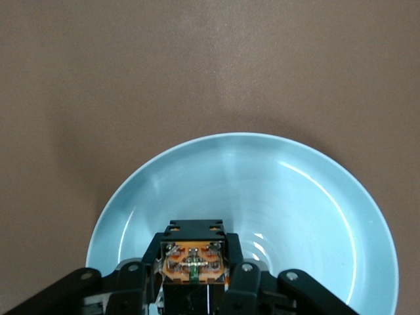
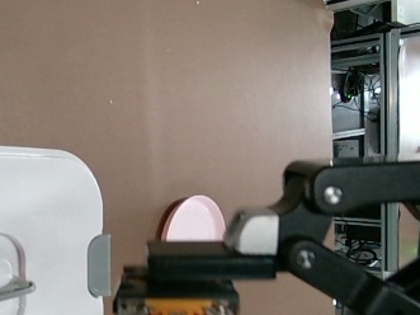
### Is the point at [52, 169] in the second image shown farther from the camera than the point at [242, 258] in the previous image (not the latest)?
Yes

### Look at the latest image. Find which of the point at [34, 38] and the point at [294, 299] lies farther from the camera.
point at [294, 299]

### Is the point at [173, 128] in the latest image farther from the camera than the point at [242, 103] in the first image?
Yes

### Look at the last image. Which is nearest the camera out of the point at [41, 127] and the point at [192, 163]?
point at [41, 127]

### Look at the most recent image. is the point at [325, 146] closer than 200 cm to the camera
Yes

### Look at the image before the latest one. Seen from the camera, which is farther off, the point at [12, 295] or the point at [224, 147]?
point at [12, 295]

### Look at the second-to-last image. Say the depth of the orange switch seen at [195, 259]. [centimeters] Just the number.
13.4

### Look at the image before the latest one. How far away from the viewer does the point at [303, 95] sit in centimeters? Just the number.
15.4

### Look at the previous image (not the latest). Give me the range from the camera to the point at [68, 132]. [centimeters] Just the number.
16.0

